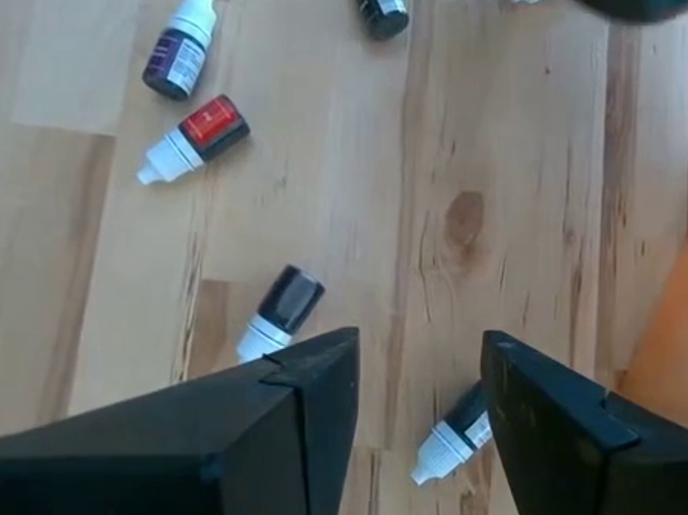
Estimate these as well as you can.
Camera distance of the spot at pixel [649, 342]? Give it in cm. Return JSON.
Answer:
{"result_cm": 20.6}
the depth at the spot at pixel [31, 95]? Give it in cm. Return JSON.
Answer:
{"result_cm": 21.5}
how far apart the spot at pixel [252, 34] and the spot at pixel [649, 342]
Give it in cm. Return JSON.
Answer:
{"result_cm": 22.2}
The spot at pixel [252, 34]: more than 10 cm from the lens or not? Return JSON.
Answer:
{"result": true}
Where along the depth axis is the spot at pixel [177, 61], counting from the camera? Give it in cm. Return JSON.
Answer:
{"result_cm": 20.4}
